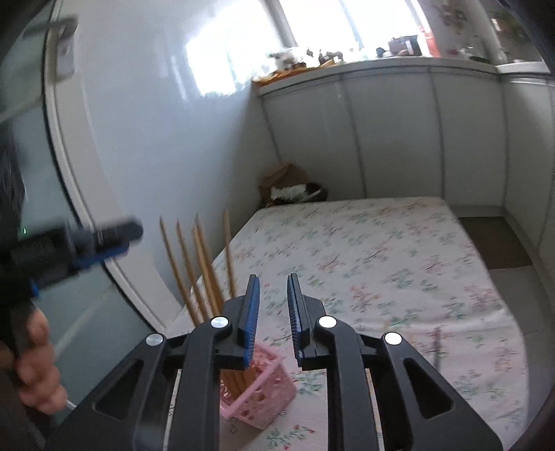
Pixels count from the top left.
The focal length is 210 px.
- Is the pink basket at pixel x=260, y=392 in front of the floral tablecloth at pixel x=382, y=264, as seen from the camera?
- yes
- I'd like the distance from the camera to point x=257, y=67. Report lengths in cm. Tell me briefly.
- Approximately 87.8 centimeters.
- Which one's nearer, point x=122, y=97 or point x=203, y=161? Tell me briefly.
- I'd say point x=122, y=97.
